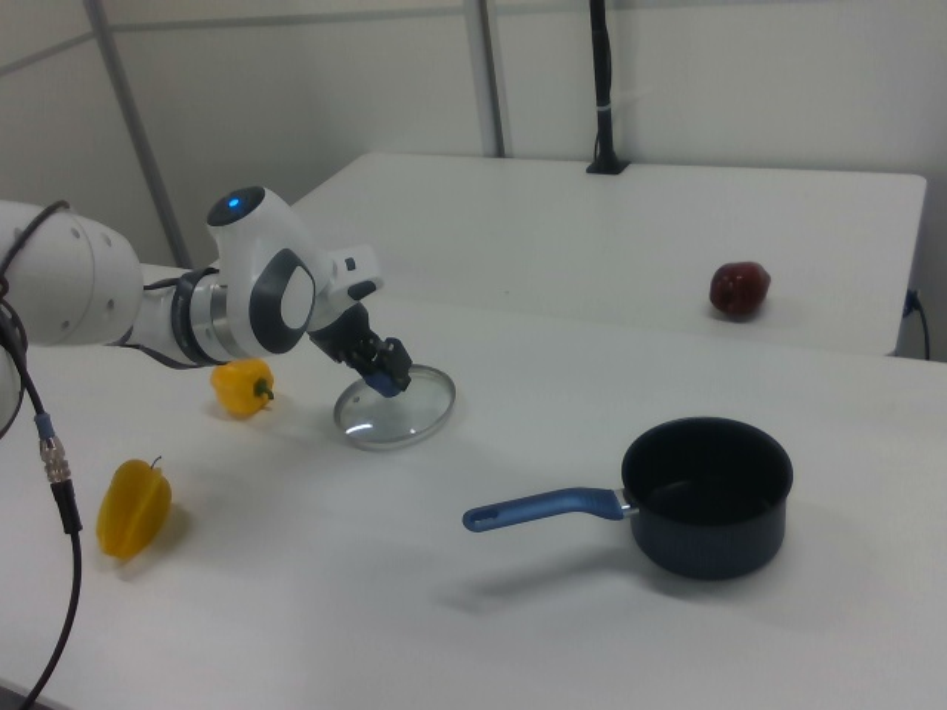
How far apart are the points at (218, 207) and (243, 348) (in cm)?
15.5
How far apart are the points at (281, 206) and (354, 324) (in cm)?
18.1
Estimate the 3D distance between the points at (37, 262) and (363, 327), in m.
0.478
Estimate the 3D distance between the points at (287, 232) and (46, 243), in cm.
32.3
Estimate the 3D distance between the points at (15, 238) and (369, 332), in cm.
50.6
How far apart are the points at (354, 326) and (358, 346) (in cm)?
4.3
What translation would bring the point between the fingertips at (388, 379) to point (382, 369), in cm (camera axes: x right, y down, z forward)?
-0.1, -1.5, -6.5
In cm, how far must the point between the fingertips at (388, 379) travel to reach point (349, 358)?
6.8
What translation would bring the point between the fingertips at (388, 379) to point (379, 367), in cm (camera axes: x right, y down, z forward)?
-0.4, -1.7, -7.2
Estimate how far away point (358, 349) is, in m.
1.125
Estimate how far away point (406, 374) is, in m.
1.174
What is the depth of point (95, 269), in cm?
70.3
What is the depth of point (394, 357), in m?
1.108
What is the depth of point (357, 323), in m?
1.085
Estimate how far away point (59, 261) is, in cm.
67.2
